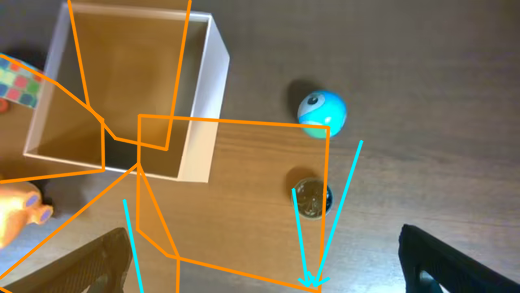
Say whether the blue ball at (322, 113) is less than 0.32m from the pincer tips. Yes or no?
yes
